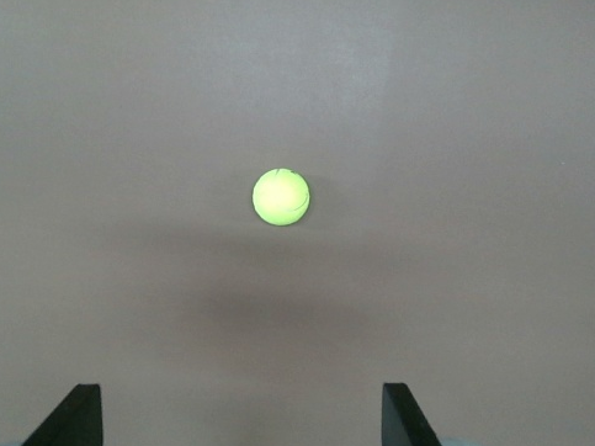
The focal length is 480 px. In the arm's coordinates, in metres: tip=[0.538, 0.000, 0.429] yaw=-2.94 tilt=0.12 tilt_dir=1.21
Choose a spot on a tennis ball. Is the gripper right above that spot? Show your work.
Tennis ball: at (282, 198)
Going straight down, the gripper lands at: (287, 200)
Error right in the image ≈ -0.005 m
Error up in the image ≈ 0.002 m
Image right, in the arm's axes = (cos(yaw), sin(yaw)) = (cos(-2.94), sin(-2.94)) = (-0.980, -0.200)
Image up, in the arm's axes = (-sin(yaw), cos(yaw)) = (0.200, -0.980)
Move = error right · image right + error up · image up = -0.005 · (-0.980, -0.200) + 0.002 · (0.200, -0.980) = (0.005, -0.001) m
New position = tip + move = (0.538, 0.000) + (0.005, -0.001) = (0.543, -0.001) m
Length of the move = √(0.005² + (-0.001)²) = 0.005 m
Lined up (within 0.02 m)? 0.005 < 0.02, so yes
